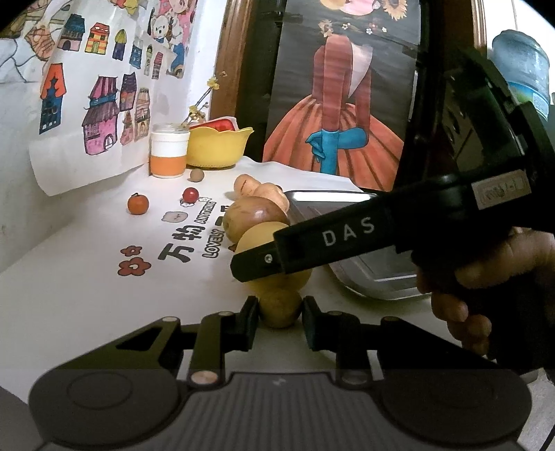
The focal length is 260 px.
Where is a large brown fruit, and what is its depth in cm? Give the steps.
Position in the image: (247, 212)
Opposite edges: (222, 225), (278, 206)
Apparent span = √((278 - 222)² + (225 - 206)²) = 59 px
True span ≈ 5.7 cm
Distance = focal length × true span / apparent span = 260 × 5.7 / 59 = 25.1 cm
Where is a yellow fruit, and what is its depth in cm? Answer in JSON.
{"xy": [261, 233], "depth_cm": 17.8}
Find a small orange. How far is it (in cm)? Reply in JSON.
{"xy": [137, 204], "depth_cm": 29.2}
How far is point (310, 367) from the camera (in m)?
0.139
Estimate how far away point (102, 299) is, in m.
0.154
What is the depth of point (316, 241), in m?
0.099
